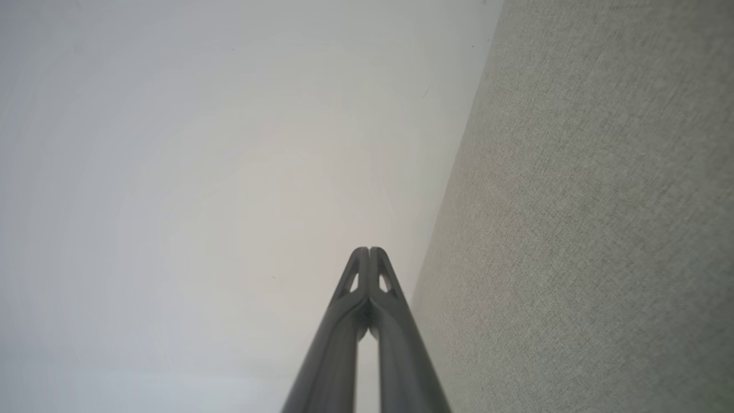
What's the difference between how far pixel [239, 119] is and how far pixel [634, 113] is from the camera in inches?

16.0

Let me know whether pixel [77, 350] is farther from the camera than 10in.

yes

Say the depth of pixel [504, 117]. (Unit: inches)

10.1

